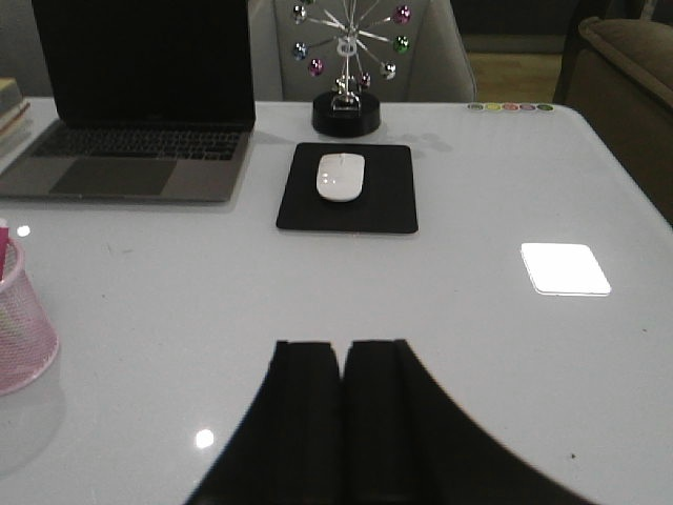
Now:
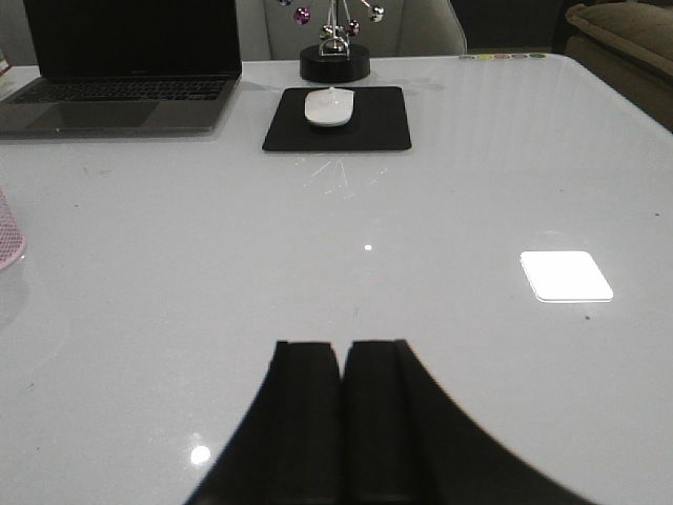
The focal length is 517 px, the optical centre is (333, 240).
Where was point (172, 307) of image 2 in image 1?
[197, 427]
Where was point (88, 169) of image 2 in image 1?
[112, 247]
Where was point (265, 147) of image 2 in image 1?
[278, 224]
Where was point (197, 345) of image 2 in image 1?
hidden
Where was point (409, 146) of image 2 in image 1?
[416, 229]
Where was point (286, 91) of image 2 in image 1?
[298, 147]
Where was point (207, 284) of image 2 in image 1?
[227, 400]
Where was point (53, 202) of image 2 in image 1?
[81, 289]
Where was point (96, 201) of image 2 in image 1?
[121, 289]
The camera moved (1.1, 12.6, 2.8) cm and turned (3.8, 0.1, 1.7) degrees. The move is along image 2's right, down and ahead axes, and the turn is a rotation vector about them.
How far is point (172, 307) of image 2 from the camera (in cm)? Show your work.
In image 1: (197, 427)
Lens distortion: small
With the camera's turn undone = (197, 427) rotated by (-3.8, -0.1, -1.7) degrees = (199, 471)
Shift in y = 471 - 307 = 164 px
Pixels from centre = 471 - 240 = 231 px
Depth = (focal length * move down - pixels from centre * move ahead) / shift = (517 * 12.6 - 231 * 2.8) / 164 = (6514.2 - 646.8) / 164 = 5867.4 / 164 = 35.8 cm
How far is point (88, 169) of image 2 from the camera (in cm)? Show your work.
In image 1: (112, 247)
Lens distortion: small
With the camera's turn undone = (112, 247) rotated by (-3.8, -0.1, -1.7) degrees = (111, 288)
Shift in y = 288 - 169 = 119 px
Pixels from centre = 288 - 240 = 48 px
Depth = (focal length * move down - pixels from centre * move ahead) / shift = (517 * 12.6 - 48 * 2.8) / 119 = (6514.2 - 134.4) / 119 = 6379.8 / 119 = 53.6 cm
